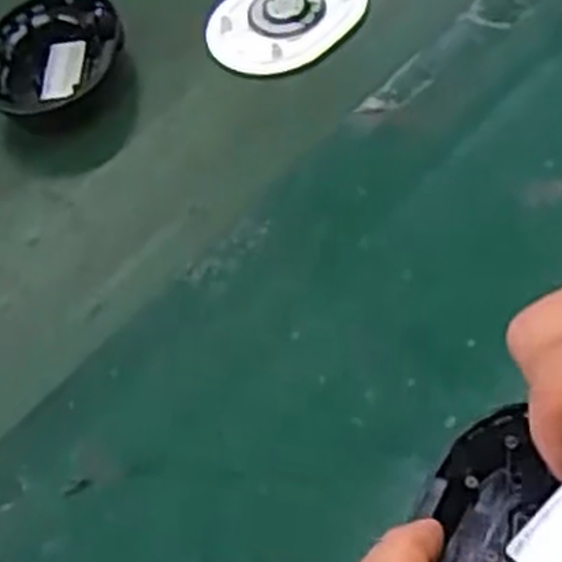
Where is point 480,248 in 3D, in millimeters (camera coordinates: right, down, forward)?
(82, -14, 420)

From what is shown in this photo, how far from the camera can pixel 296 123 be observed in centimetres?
47.5

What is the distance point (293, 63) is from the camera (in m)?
0.509

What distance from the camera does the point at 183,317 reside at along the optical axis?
1.380 ft

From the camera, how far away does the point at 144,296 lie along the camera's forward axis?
431 mm

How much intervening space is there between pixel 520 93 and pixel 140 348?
209 millimetres

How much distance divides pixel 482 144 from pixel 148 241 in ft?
0.505

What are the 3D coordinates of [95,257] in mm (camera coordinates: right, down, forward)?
(-83, -10, 451)

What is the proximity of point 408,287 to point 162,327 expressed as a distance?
102 millimetres

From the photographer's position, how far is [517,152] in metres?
0.447

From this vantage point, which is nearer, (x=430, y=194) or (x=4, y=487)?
(x=4, y=487)

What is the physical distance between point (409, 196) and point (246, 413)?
12.0 centimetres

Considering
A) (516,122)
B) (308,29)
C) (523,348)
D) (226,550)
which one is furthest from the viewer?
(308,29)

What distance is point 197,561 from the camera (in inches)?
14.17

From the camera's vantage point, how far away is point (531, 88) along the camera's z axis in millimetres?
469

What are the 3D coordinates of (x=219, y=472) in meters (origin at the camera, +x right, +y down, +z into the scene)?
(-0.023, 0.071, 0.378)

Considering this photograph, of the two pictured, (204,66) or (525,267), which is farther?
(204,66)

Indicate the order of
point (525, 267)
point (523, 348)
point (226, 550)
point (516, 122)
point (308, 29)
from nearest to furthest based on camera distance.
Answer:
1. point (523, 348)
2. point (226, 550)
3. point (525, 267)
4. point (516, 122)
5. point (308, 29)

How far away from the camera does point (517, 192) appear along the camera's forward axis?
436 millimetres

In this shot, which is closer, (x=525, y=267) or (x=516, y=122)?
(x=525, y=267)

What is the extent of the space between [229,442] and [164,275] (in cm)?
8.6

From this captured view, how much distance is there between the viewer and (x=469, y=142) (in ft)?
1.478

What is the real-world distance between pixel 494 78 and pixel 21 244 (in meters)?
0.234
